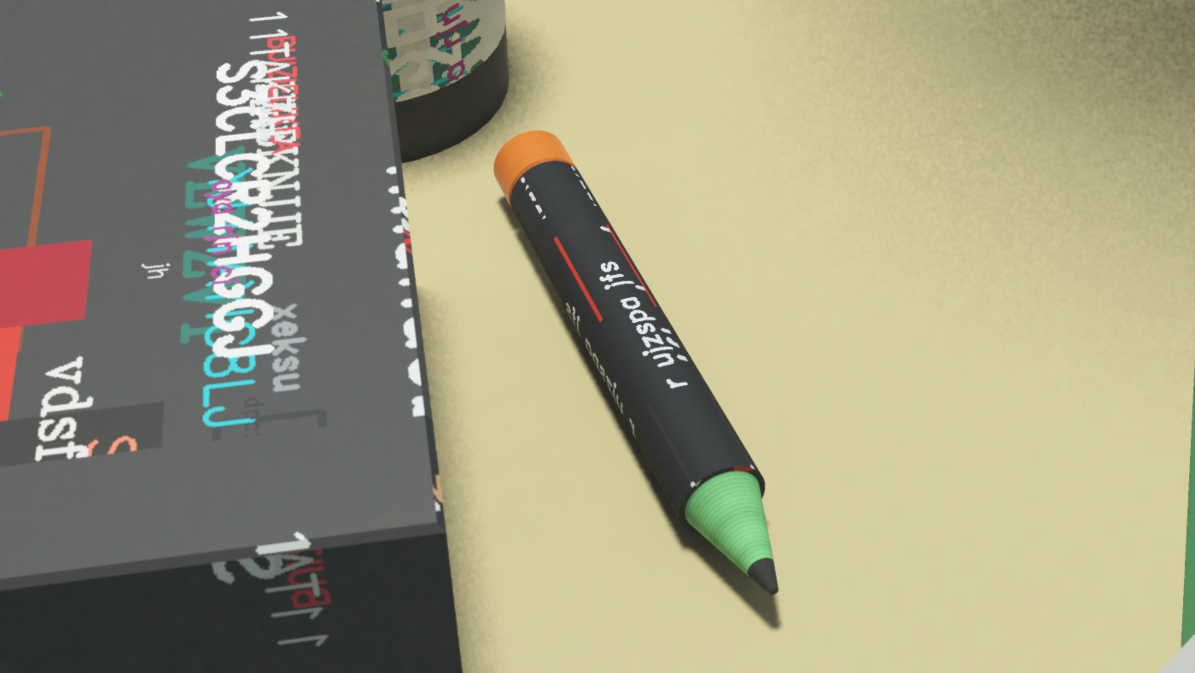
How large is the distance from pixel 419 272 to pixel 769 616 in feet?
0.330

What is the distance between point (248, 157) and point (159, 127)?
0.047 feet

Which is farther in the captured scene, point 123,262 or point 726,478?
point 726,478

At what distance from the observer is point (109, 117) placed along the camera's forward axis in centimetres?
21.8

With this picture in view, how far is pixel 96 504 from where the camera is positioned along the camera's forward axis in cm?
16.9

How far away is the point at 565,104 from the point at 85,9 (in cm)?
13.4

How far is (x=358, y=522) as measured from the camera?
167 millimetres

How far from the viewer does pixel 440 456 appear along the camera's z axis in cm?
28.1

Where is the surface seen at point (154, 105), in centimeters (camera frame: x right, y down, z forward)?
(-5.8, -3.0, 22.0)

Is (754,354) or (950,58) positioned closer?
(754,354)

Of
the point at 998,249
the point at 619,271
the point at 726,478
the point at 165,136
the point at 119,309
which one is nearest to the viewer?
the point at 119,309

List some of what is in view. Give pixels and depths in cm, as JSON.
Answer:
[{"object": "marker", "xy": [638, 354], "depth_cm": 27.7}]

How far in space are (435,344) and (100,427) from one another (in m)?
0.126

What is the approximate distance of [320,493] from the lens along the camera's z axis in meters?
0.169

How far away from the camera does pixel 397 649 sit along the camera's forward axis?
0.583 feet

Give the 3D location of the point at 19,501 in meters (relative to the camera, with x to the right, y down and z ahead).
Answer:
(-0.058, 0.017, 0.169)

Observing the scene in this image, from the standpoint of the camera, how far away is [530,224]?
31.0 centimetres

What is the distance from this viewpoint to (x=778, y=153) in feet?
1.119
